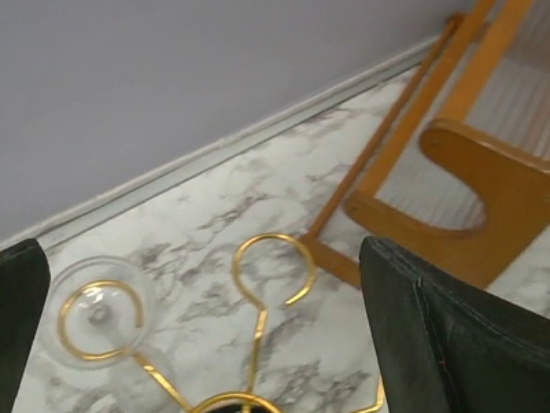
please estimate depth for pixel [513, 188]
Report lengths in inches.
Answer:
15.6
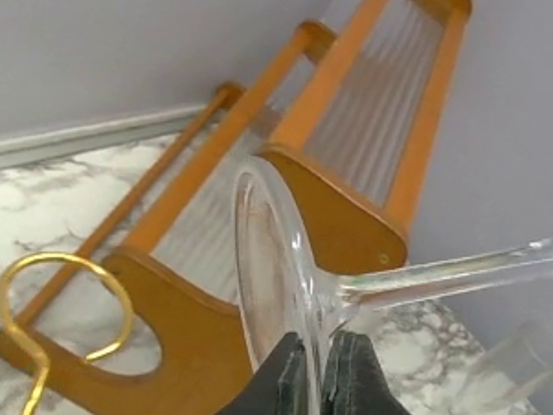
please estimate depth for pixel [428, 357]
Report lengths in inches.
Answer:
33.4
